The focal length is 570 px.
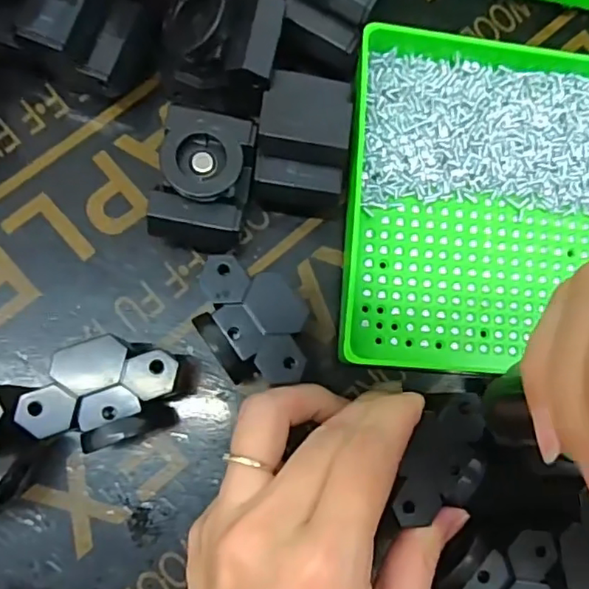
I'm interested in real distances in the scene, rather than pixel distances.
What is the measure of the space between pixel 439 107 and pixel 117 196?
154 millimetres

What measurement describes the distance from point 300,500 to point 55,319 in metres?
0.142

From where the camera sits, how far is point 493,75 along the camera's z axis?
0.873 ft

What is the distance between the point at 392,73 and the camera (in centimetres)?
26.7

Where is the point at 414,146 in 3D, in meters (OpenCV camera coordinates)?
(0.056, -0.067, 0.265)

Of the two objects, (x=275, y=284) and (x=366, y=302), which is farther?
(x=366, y=302)

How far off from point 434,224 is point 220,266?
10.5cm

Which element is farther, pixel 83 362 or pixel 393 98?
pixel 393 98

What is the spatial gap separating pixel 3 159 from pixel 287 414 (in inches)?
6.97

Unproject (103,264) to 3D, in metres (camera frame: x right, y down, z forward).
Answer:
(-0.085, -0.013, 0.268)

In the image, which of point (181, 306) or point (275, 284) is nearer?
point (275, 284)

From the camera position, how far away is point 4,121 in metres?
0.277

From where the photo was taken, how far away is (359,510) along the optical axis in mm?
177

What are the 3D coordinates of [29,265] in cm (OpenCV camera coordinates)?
(-11.7, -1.2, 26.6)

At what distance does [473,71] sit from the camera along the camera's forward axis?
26.6 centimetres

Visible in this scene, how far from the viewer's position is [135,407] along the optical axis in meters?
0.220

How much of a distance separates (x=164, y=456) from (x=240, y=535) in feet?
0.280

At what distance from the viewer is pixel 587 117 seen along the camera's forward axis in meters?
0.267

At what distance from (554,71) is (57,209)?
23.6 cm

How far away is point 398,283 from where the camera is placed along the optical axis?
0.262 m

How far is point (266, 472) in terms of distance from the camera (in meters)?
0.203
